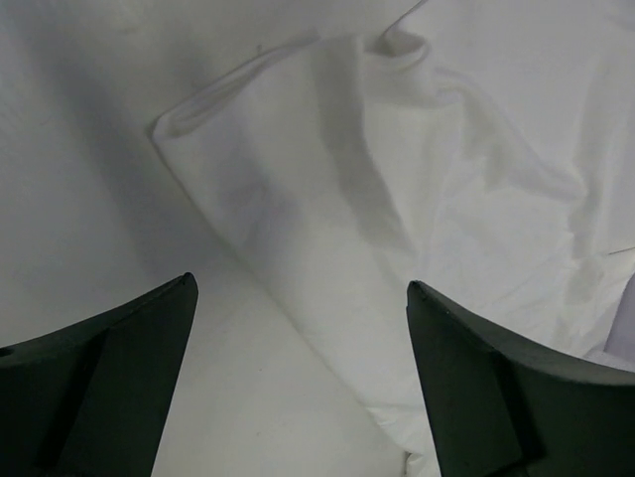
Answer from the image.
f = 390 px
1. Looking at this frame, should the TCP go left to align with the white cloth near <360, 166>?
No.
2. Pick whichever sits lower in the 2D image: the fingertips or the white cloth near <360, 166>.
The fingertips.
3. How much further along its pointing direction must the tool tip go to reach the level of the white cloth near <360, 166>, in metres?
0.100
